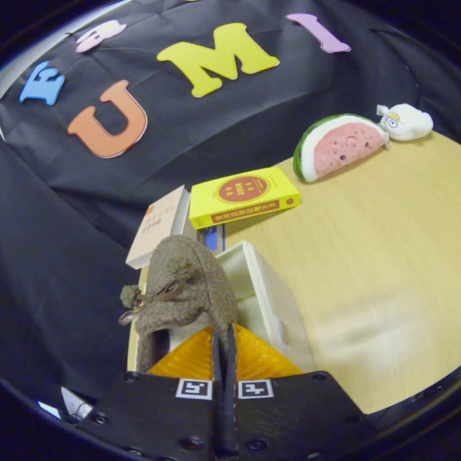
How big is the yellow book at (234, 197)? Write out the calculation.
Actual span ~ 26.9 cm
Opposite edges: (189, 208), (293, 184)
Apparent span = sqrt((293 - 189)**2 + (208 - 184)**2) = 107 px
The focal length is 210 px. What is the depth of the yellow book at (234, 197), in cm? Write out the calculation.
Depth = focal length * actual span / apparent span = 210 * 26.9 / 107 = 52.8 cm
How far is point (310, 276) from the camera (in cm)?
33.6
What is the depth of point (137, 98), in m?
0.526
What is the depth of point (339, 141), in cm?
42.0
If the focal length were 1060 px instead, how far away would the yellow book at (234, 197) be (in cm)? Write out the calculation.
Depth = focal length * actual span / apparent span = 1060 * 26.9 / 107 = 266.5 cm
